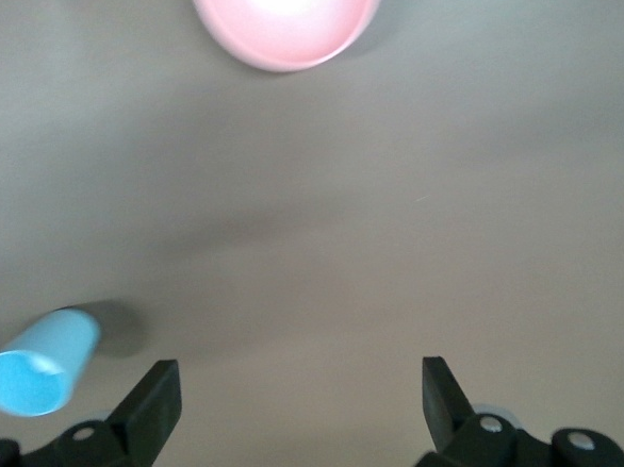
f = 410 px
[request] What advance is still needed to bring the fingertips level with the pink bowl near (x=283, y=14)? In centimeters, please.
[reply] approx. 19.6cm
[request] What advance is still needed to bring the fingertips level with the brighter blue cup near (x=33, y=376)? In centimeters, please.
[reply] approx. 22.5cm
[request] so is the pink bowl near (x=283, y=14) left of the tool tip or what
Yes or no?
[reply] yes
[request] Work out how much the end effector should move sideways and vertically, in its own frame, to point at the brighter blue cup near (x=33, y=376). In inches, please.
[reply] left: 10.9in / down: 5.0in
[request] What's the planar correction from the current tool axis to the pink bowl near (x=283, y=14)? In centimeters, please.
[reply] left: 2.6cm / up: 20.1cm
